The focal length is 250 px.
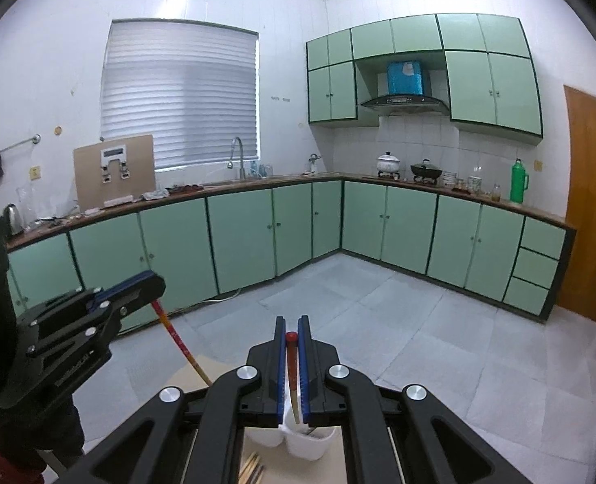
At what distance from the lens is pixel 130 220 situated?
112.5 cm

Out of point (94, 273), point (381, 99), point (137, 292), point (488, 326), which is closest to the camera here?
point (137, 292)

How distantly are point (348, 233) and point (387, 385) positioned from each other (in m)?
1.628

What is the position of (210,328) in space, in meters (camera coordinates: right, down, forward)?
(-0.517, 0.509, 1.359)

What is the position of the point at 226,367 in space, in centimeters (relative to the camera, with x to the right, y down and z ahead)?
(-15.9, 27.8, 49.2)

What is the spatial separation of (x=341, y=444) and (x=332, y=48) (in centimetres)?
289.5

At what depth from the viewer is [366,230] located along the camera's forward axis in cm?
224.7

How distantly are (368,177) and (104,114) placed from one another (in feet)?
7.514

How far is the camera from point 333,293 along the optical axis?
176.7cm

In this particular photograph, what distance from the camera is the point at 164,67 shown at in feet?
4.553

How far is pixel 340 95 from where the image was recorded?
2.144m

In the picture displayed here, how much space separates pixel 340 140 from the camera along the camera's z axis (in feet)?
9.191

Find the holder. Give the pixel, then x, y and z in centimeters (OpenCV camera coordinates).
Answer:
(303, 440), at (0.9, 25.2, 24.6)

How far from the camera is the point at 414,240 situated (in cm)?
190.8

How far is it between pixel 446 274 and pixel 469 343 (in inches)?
28.13

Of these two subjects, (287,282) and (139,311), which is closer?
(139,311)

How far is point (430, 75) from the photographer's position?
177.9cm

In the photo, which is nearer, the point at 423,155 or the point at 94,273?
the point at 94,273
